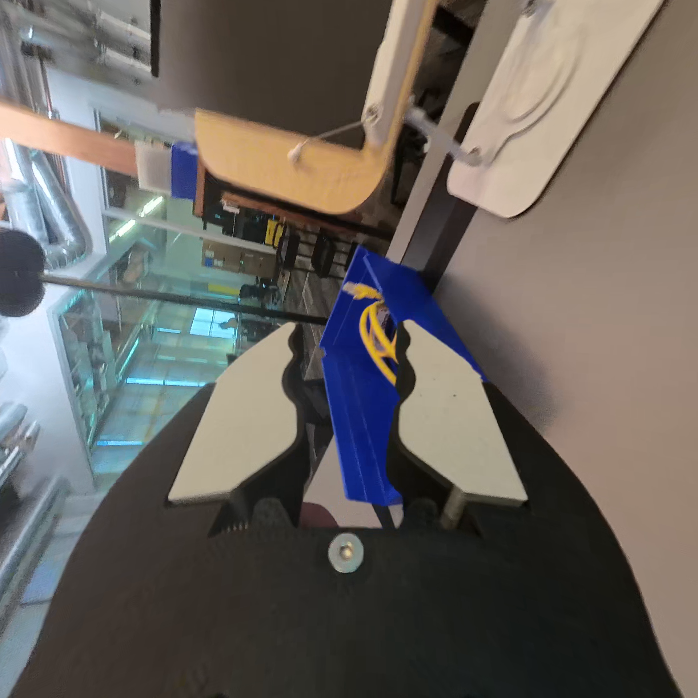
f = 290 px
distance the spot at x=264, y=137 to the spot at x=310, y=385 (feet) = 4.3
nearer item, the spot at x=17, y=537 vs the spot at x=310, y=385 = spot at x=310, y=385
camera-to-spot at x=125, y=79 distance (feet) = 10.0
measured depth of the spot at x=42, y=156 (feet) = 8.2
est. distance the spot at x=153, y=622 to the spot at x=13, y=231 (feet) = 6.5
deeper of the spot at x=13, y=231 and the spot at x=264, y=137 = spot at x=13, y=231
